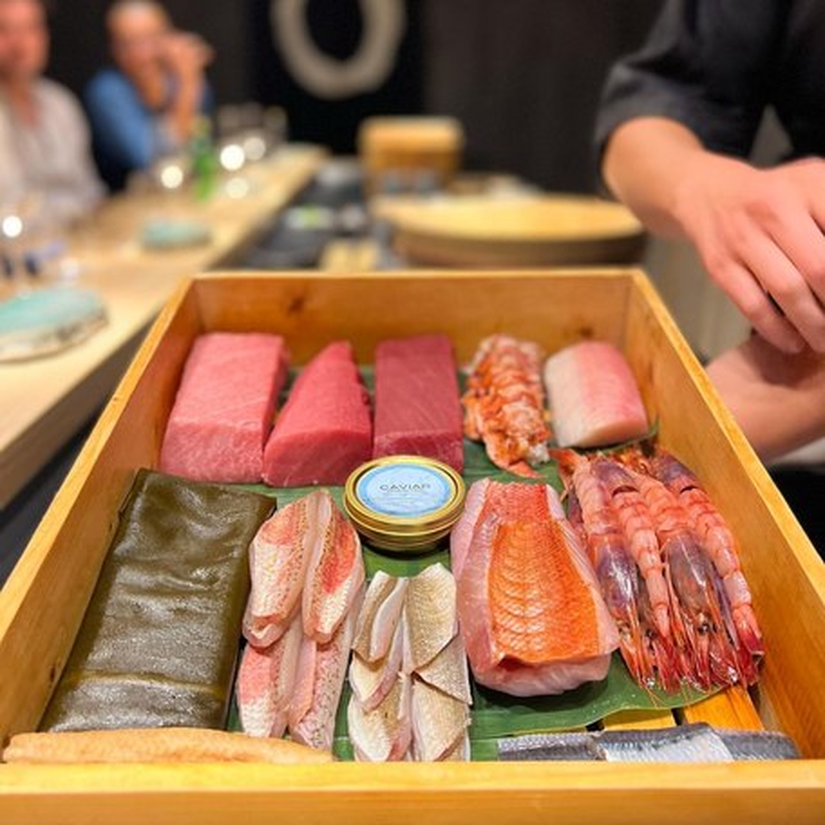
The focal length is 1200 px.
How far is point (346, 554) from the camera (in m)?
0.738
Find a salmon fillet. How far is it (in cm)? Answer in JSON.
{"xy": [529, 596], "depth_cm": 68.6}
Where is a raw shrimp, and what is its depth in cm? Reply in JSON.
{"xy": [608, 561], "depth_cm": 72.3}
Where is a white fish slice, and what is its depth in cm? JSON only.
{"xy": [324, 686], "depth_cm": 66.5}
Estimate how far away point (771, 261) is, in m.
0.741
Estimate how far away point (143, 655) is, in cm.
65.9
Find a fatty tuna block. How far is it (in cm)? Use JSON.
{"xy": [225, 407], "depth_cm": 87.2}
